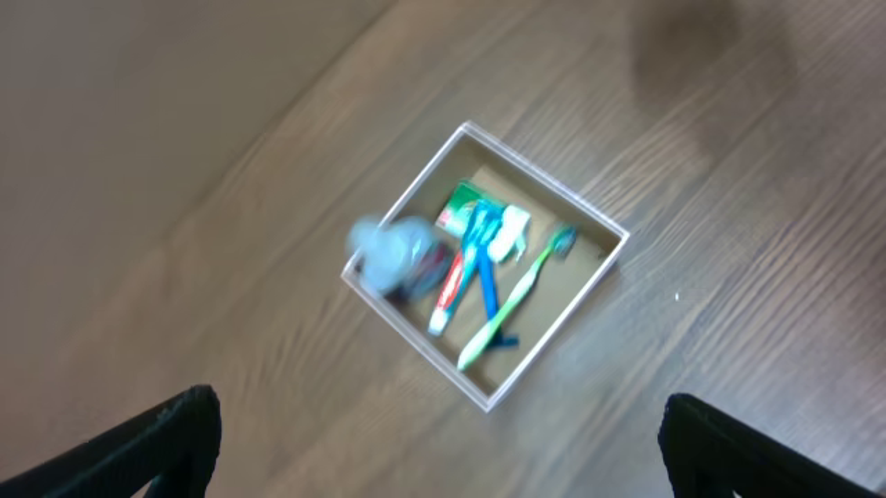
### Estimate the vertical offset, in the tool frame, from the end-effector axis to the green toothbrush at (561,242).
The gripper should go 0.129 meters down.

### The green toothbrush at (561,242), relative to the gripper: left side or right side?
That's right.

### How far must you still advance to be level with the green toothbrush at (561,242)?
0.359 meters.

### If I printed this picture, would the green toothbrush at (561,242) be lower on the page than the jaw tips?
No.

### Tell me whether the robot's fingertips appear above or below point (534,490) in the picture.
In the picture, the robot's fingertips are above point (534,490).

